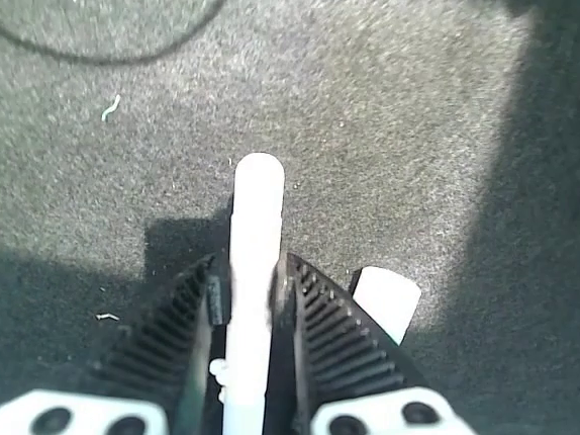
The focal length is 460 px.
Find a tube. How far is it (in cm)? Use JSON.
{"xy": [388, 298], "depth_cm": 16.3}
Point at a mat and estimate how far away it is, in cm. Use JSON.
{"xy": [421, 101], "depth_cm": 15.6}
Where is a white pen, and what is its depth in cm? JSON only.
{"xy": [257, 197], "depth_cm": 12.8}
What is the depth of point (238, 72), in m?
0.152
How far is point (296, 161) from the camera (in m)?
0.158
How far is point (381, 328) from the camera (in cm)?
10.0
